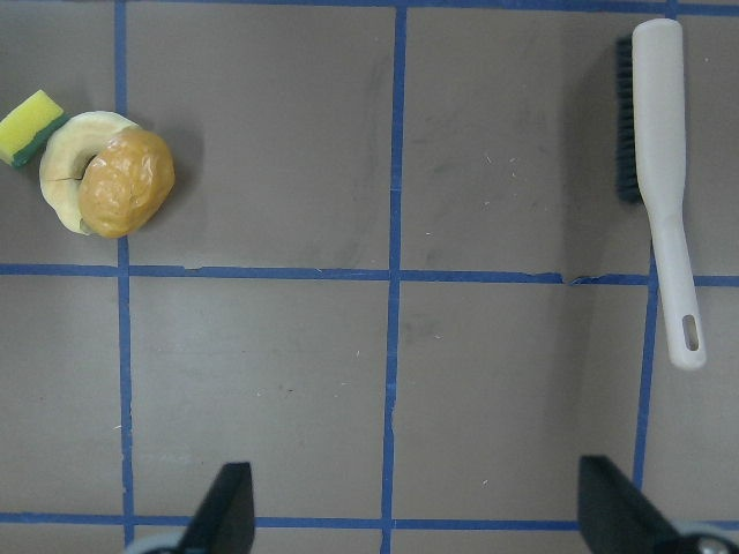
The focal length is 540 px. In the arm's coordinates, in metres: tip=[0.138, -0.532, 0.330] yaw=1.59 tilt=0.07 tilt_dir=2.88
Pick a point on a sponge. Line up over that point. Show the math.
Sponge: at (27, 127)
Where the gripper would land: (381, 328)
Error right in the picture ≈ -0.283 m
Error up in the picture ≈ 0.175 m
Picture right, in the arm's axes = (cos(yaw), sin(yaw)) = (cos(1.59), sin(1.59)) = (-0.019, 1.000)
Picture up, in the arm's axes = (-sin(yaw), cos(yaw)) = (-1.000, -0.019)
Move = error right × picture right + error up × picture up = -0.283 × (-0.019, 1.000) + 0.175 × (-1.000, -0.019) = (-0.170, -0.286) m
Goal = tip + move = (0.138, -0.532) + (-0.170, -0.286) = (-0.032, -0.818) m
Distance to move = √((-0.170)² + (-0.286)²) = 0.333 m
Lined up before moving (within 0.02 m)? 0.333 ≥ 0.02, so no
